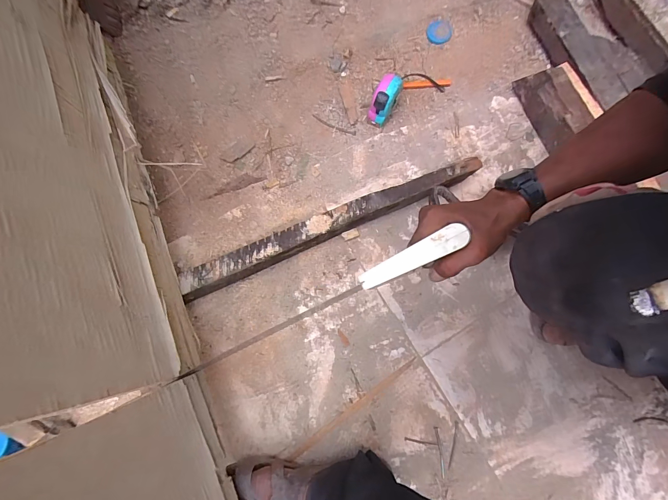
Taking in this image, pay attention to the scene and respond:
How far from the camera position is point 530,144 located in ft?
2.064

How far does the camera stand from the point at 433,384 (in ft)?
1.712

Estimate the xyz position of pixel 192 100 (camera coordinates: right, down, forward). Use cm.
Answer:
(-28.9, -30.5, 64.8)

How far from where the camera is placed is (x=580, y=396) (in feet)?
1.705

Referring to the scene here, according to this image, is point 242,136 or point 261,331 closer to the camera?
point 261,331

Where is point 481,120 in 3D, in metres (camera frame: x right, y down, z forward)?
(0.298, -0.262, 0.640)

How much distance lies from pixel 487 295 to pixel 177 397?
496 millimetres

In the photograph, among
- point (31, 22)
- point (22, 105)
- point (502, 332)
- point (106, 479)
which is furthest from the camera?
point (502, 332)

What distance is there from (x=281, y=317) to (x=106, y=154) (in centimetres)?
34.7

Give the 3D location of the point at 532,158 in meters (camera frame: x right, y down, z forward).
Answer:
(0.391, -0.180, 0.626)

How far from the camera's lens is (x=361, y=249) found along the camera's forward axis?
57.4cm

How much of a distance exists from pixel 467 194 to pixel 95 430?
619mm

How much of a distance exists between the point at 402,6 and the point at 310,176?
1.465ft

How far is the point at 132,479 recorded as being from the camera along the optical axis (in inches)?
10.84

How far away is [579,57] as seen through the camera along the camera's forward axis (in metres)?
0.627

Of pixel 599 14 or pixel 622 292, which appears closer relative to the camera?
pixel 622 292

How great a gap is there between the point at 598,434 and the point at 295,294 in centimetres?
53.7

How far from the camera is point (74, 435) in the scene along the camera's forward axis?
24.9 centimetres

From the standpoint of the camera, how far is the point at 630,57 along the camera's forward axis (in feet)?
2.029

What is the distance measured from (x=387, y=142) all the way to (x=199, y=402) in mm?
542

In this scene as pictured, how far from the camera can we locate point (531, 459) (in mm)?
500

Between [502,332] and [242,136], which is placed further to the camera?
[242,136]

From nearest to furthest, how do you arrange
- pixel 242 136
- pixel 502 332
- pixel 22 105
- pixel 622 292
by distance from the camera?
pixel 622 292, pixel 22 105, pixel 502 332, pixel 242 136
